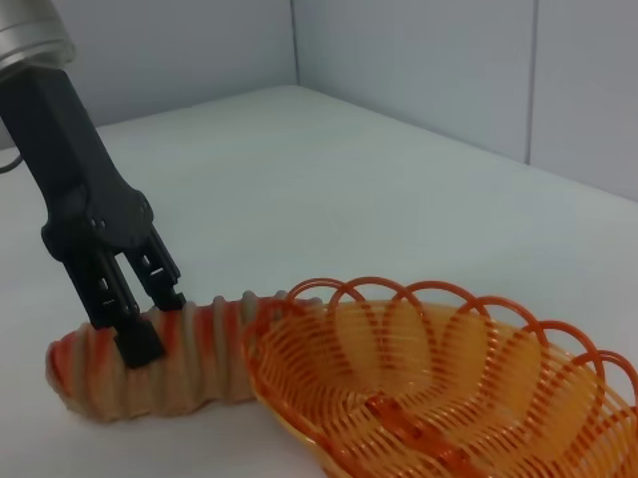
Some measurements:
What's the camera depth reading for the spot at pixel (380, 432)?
378 mm.

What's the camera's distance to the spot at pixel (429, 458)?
359 mm.

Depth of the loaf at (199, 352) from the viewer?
409 mm.

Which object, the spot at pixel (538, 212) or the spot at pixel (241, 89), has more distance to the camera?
The spot at pixel (241, 89).

